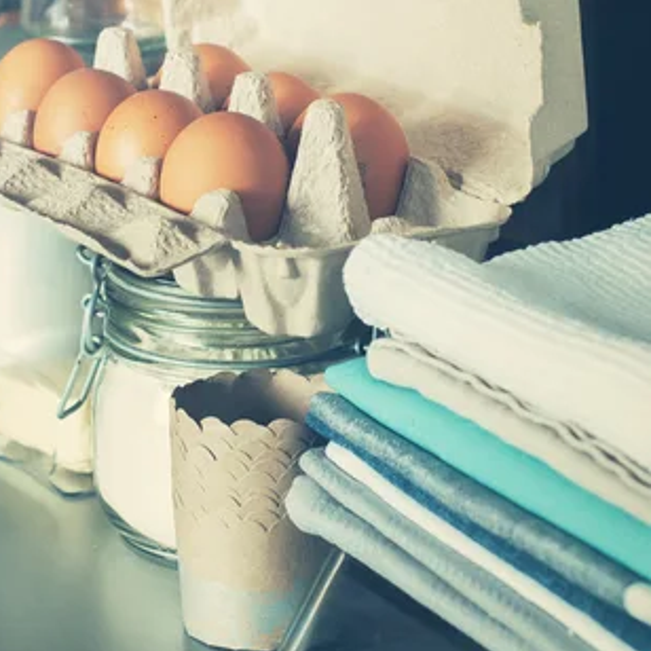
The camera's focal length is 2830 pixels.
Q: What distance separates the surface at (142, 332) from the camera?
A: About 1056mm
Q: What distance separates the glass jar with metal lid @ (146, 379) from the camera?
A: About 1053mm
Q: What distance separates the paper cup @ (239, 506) from the camera?
A: About 996mm
Q: What distance separates the egg carton @ (335, 28) from the camera?
A: About 1187mm
Q: What distance separates the surface at (495, 565) from the camera?
A: About 891mm
